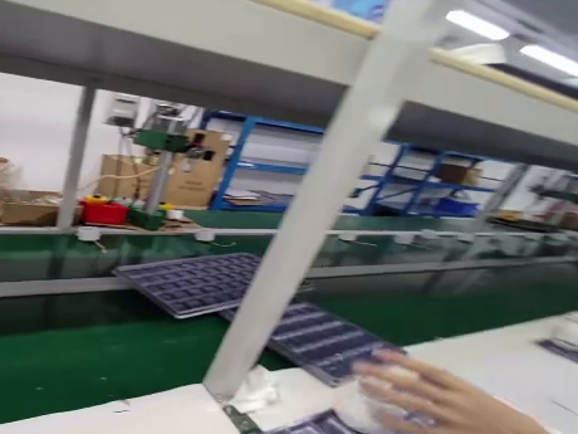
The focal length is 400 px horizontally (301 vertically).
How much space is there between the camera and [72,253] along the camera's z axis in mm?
960

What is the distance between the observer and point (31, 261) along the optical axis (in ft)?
3.001

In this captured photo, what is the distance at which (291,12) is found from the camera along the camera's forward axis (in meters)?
0.301

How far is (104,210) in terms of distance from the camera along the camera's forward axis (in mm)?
979

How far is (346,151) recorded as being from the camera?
380 millimetres

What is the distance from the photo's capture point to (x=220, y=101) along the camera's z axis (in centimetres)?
91.7

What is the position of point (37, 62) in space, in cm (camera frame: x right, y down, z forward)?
(-47.8, -42.1, 71.2)

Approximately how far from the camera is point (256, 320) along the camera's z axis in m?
0.423

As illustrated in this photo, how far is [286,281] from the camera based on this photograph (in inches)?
16.19

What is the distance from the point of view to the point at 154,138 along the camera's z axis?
1.056m
